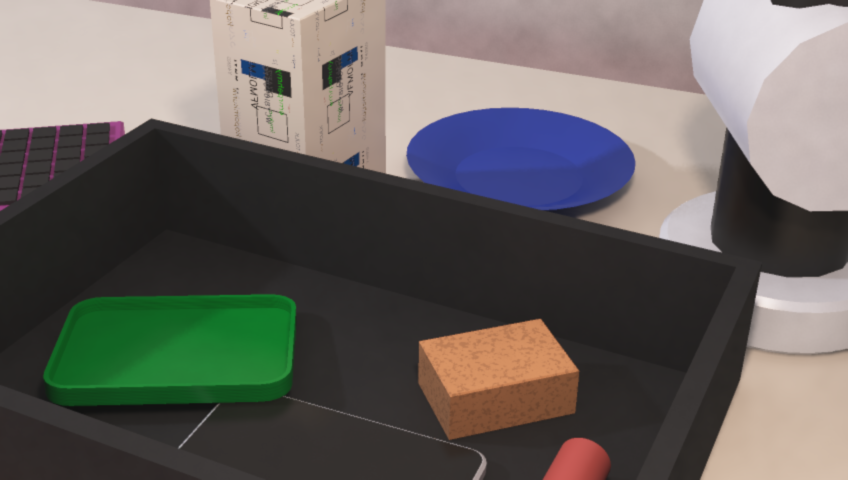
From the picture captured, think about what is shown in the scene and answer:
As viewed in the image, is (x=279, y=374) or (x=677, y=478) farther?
(x=279, y=374)

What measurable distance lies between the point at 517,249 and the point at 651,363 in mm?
96

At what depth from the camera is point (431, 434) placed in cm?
58.8

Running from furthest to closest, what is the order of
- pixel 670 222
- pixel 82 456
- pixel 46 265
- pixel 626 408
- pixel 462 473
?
pixel 670 222, pixel 46 265, pixel 626 408, pixel 462 473, pixel 82 456

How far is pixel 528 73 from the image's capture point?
100.5cm

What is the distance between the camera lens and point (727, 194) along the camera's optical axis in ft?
2.202

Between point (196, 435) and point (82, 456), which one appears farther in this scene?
point (196, 435)

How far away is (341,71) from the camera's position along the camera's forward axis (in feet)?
2.311

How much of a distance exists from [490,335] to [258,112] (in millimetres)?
205

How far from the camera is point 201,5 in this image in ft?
3.906

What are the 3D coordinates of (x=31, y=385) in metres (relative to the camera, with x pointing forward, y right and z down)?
(0.617, -0.207, 0.077)

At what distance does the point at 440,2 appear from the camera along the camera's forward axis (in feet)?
3.592

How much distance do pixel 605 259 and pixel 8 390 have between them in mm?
305

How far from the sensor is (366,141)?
29.61 inches

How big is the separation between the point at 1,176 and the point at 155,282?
16.5 centimetres

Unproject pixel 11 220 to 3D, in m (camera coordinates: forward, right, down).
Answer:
(0.625, -0.220, -0.010)

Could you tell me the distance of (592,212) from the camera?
79.7 cm
